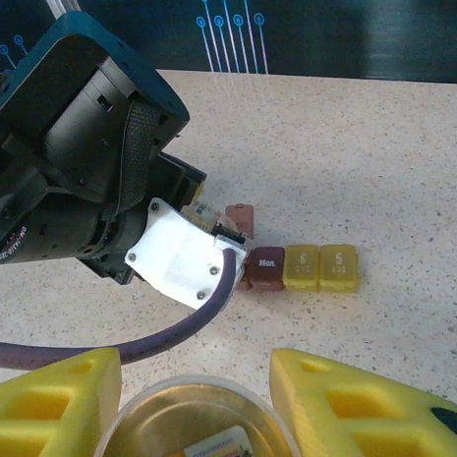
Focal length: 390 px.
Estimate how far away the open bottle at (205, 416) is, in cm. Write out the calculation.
Actual size ≈ 3.2 cm
Edges: (116, 416), (278, 416)
Size in the image = 278 − 116 = 162 px
Depth = focal length × actual size / size in the image = 390 × 3.2 / 162 = 7.7 cm
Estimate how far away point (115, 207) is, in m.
0.206
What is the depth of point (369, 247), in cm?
34.5
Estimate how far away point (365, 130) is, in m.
0.454
